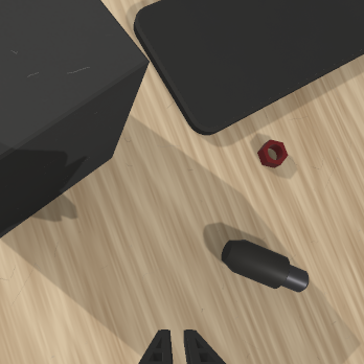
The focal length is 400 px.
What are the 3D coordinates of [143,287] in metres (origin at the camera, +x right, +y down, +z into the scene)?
(-0.018, 0.051, 0.192)

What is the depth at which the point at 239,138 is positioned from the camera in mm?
225

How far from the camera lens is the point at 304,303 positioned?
21.4cm

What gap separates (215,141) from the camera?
0.221 m

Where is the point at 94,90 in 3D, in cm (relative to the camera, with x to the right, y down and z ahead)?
(-2.3, -2.4, 10.7)

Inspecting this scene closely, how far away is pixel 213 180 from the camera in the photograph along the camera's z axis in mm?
215

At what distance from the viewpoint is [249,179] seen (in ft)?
0.726

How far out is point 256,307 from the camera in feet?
0.676

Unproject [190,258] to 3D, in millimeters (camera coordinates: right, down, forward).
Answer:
(4, 39, 202)

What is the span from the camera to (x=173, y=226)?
20.3 cm

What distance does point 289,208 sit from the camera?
224 millimetres

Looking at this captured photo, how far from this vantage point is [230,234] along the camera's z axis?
21.1cm
